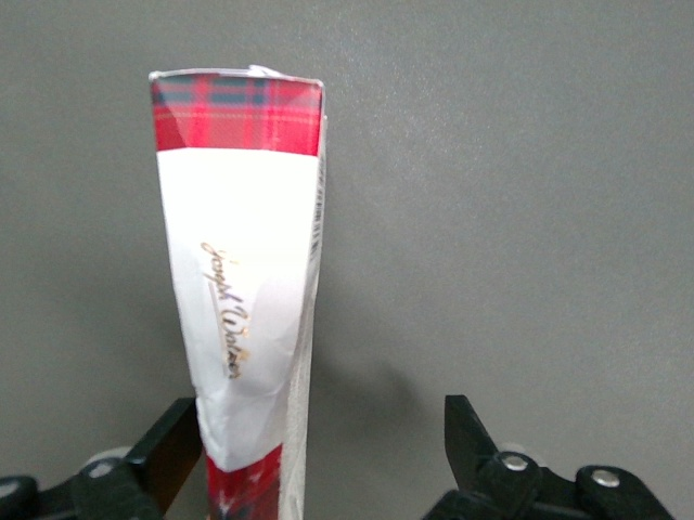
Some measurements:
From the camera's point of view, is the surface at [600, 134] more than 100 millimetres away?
yes
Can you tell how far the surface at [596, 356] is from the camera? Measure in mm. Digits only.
217
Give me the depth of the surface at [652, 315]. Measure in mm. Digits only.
214
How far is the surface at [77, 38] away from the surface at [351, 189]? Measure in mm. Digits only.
144
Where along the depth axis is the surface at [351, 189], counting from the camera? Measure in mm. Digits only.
204
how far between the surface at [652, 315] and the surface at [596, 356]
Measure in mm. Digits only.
35
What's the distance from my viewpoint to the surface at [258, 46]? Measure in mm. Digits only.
195
